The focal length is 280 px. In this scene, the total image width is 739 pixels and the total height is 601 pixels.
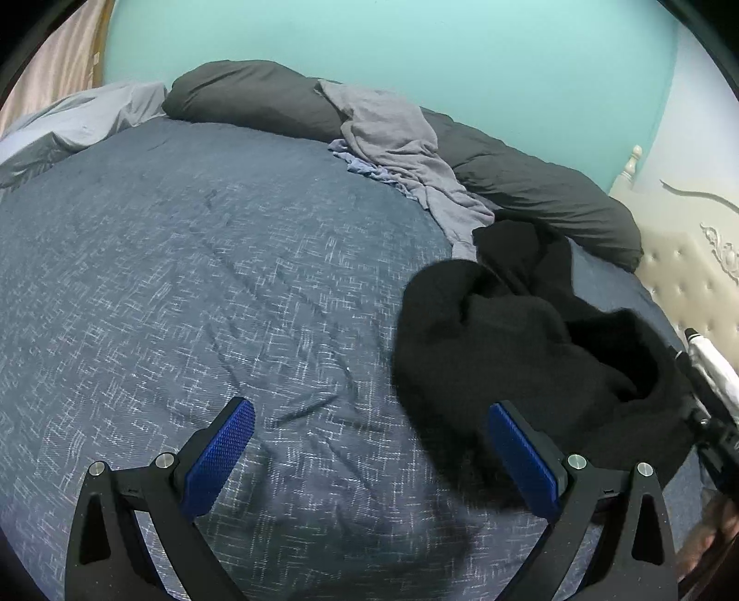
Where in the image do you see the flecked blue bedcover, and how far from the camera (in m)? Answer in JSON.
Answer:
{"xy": [208, 286], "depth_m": 0.218}

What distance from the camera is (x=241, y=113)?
592mm

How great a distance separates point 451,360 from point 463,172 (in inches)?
26.74

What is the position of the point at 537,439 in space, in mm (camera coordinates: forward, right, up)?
(72, 53, -40)

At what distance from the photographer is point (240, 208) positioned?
1.071 feet

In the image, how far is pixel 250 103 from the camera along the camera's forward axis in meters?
0.580

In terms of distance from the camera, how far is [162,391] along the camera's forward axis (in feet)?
0.480

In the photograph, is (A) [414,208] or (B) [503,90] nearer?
(A) [414,208]

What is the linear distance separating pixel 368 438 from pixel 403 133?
0.684 metres

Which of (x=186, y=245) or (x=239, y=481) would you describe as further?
(x=186, y=245)

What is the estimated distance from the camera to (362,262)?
0.316 meters

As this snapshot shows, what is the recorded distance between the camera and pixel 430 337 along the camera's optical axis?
215 mm

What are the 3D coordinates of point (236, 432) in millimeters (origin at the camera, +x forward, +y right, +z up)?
(90, -50, -44)

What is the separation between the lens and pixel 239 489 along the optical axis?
130 mm

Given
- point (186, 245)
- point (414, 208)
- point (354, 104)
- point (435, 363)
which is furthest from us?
point (354, 104)

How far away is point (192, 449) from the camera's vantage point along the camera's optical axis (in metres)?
0.067

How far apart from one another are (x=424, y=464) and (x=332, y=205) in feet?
1.173

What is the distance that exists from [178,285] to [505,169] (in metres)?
0.858
